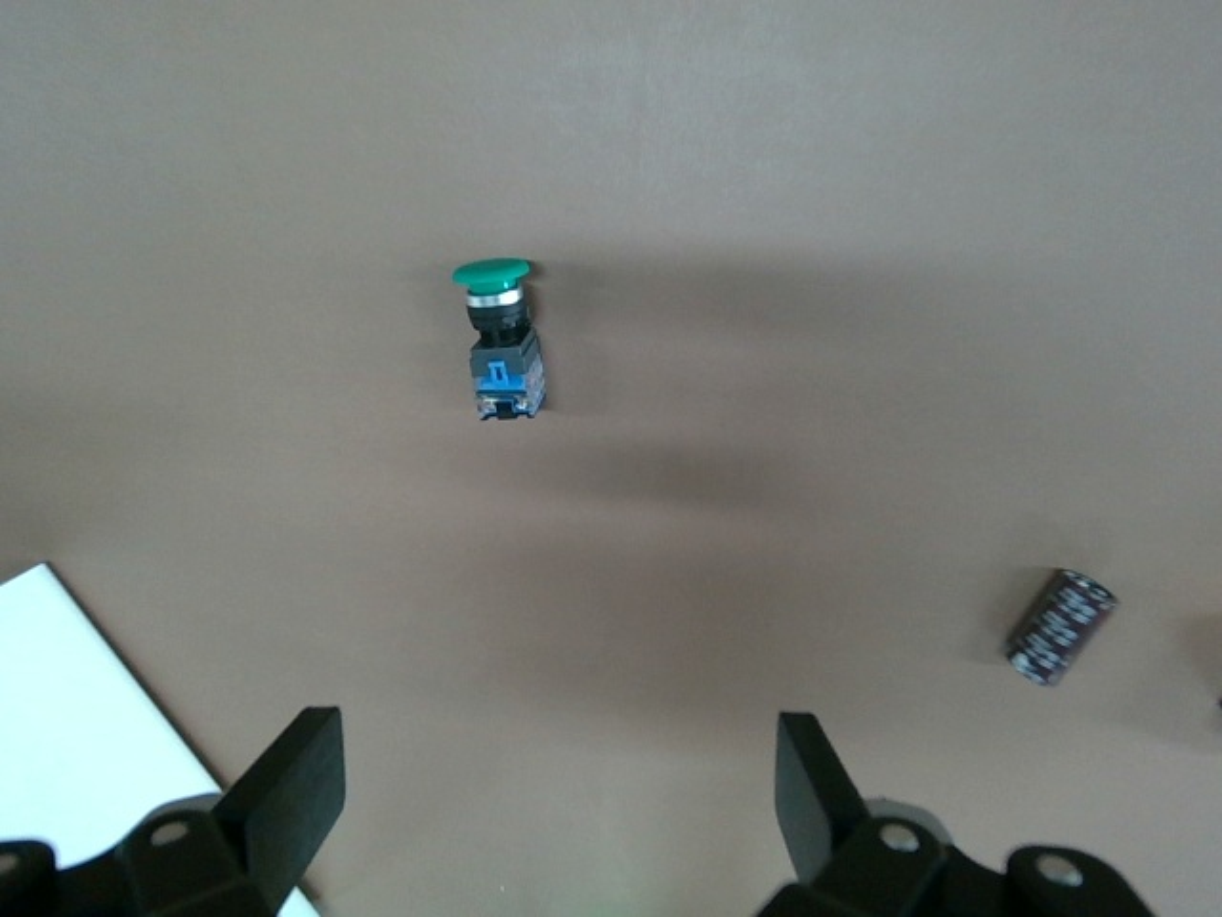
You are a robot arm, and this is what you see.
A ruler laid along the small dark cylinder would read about 0.066 metres.
